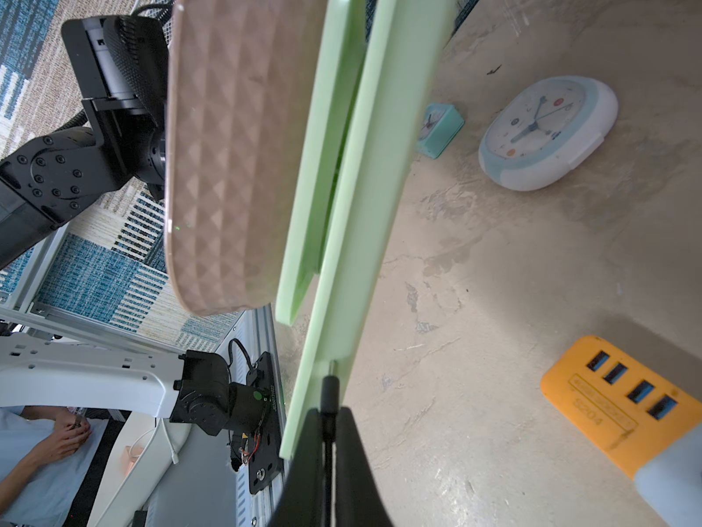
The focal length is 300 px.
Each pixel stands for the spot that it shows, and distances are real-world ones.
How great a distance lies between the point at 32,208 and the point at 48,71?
1.168 ft

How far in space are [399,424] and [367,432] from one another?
0.141 feet

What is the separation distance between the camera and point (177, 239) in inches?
3.69

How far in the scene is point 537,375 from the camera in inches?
9.37

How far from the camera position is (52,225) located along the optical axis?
0.829ft

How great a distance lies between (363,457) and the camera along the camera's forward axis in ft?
0.24

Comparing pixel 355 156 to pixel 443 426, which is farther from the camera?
pixel 443 426

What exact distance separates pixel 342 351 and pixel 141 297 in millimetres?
725

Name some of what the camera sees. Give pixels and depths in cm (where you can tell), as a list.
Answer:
- teal clock (440, 130): 41.4 cm
- thin black plug (329, 388): 9.9 cm
- orange USB power strip (608, 401): 18.2 cm
- scale (372, 182): 9.2 cm
- white adapter (700, 456)

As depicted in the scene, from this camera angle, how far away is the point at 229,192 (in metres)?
0.09

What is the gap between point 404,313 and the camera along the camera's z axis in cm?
35.7

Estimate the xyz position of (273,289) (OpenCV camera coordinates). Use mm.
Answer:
(-32, 10, 119)

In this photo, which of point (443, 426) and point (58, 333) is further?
point (58, 333)

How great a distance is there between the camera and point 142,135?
0.862 ft

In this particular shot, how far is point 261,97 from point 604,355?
0.24 metres

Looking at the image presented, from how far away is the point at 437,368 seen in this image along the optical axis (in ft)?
0.98

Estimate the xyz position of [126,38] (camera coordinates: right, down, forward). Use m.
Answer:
(-0.173, -0.160, 0.214)

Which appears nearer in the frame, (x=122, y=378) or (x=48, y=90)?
(x=122, y=378)
